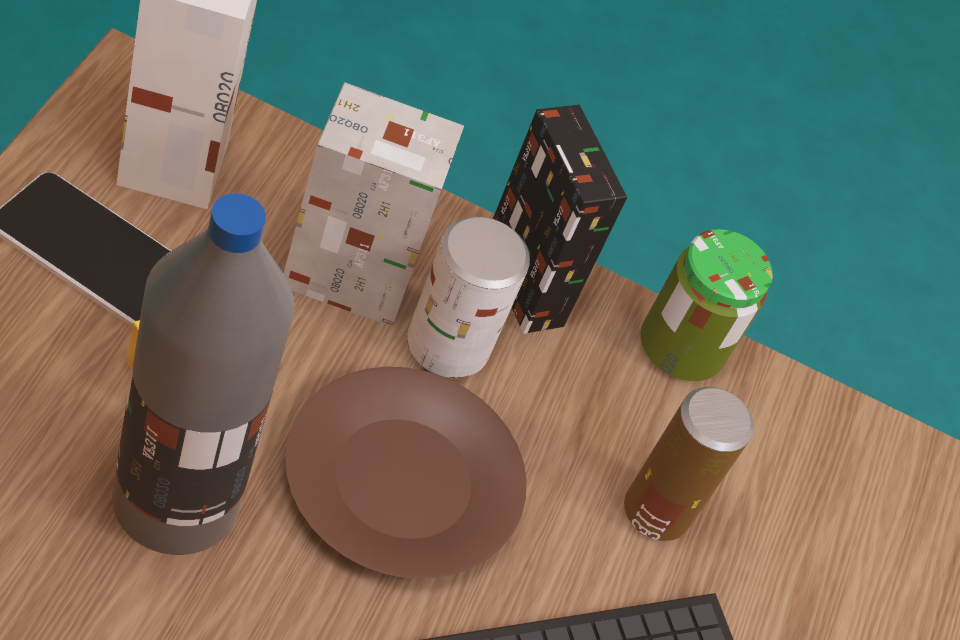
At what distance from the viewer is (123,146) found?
4.263ft

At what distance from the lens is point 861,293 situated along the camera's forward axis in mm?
2586

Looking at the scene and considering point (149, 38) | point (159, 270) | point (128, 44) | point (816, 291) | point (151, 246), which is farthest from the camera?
point (816, 291)

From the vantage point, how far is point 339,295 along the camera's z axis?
1.31m

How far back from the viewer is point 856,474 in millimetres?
1349

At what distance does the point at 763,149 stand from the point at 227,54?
163.9 centimetres

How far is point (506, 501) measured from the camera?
123.5cm

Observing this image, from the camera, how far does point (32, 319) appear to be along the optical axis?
1242mm

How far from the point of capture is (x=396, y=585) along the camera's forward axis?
118.8 centimetres

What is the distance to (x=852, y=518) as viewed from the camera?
1.32 metres

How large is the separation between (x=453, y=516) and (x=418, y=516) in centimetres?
2.6

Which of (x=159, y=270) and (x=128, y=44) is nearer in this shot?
(x=159, y=270)

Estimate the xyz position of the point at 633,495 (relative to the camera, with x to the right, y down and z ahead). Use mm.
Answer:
(112, 129, 1252)

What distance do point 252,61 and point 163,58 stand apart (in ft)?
4.43

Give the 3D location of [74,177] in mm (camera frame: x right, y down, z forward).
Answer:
(-315, -111, 1329)

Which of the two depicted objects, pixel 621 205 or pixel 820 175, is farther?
pixel 820 175

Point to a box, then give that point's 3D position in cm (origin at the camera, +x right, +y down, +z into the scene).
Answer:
[559, 213], at (5.9, -7.9, 126.0)

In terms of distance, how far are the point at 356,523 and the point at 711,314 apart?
312 mm
